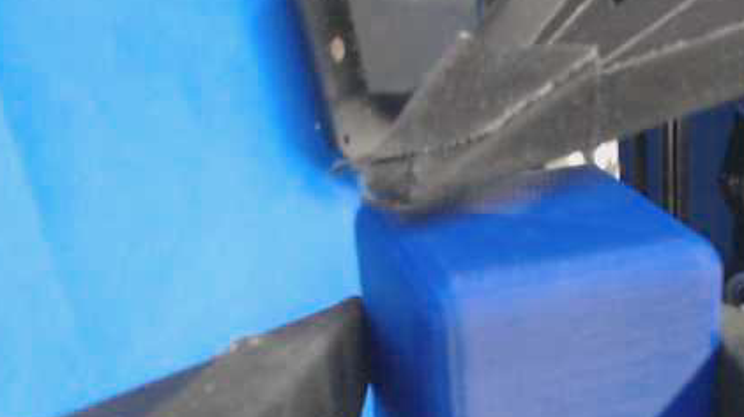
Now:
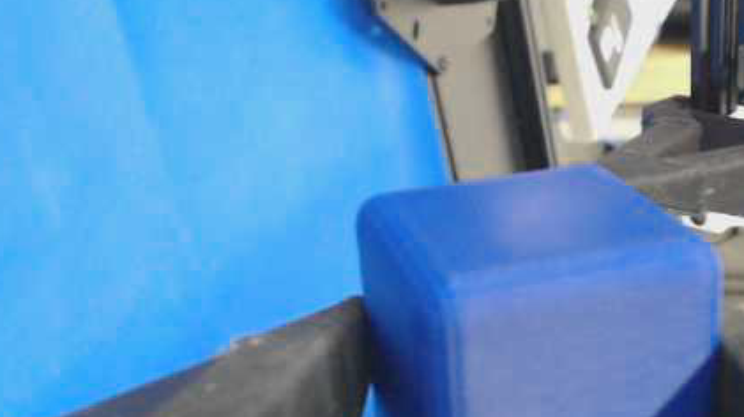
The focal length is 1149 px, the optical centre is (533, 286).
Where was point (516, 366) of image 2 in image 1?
moved
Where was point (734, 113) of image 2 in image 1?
hidden
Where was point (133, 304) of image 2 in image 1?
out of view
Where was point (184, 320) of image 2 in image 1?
out of view
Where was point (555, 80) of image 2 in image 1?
hidden
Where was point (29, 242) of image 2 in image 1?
out of view
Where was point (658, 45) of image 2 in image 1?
hidden
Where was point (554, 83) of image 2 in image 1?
hidden
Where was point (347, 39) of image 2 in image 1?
[303, 173]
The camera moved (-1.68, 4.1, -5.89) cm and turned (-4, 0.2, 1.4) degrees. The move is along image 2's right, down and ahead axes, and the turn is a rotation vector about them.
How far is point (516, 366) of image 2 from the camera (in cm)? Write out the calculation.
In image 1: it moved, so can't triangulate
Estimated depth ≈ 12.7 cm
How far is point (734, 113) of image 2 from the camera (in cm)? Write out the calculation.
In image 1: hidden, so can't triangulate
Estimated depth ≈ 33.9 cm
